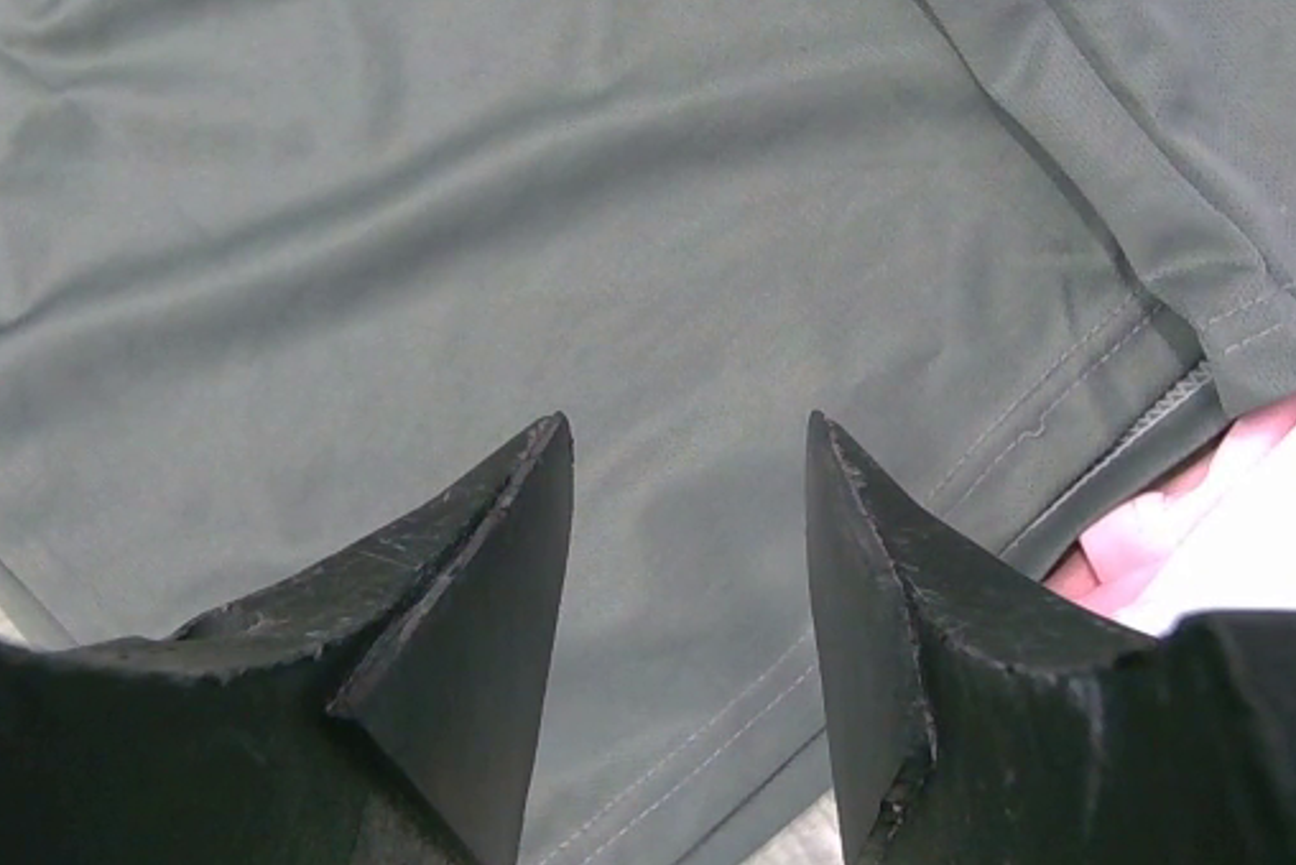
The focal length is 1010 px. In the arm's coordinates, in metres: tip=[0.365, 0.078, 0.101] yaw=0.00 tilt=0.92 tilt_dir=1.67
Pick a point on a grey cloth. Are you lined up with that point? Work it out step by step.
Grey cloth: pixel (383, 88)
Where the gripper would land if lowered straight down: (751, 413)
Error right in the image ≈ -0.093 m
Error up in the image ≈ 0.080 m
Image right, in the arm's axes = (cos(yaw), sin(yaw)) = (cos(0.00), sin(0.00)) = (1.000, 0.000)
Image up, in the arm's axes = (-sin(yaw), cos(yaw)) = (0.000, 1.000)
Move = error right · image right + error up · image up = -0.093 · (1.000, 0.000) + 0.080 · (0.000, 1.000) = (-0.093, 0.080) m
New position = tip + move = (0.365, 0.078) + (-0.093, 0.080) = (0.272, 0.158) m
Length of the move = √((-0.093)² + 0.080²) = 0.123 m
Lined up (within 0.02 m)? 0.123 ≥ 0.02, so no
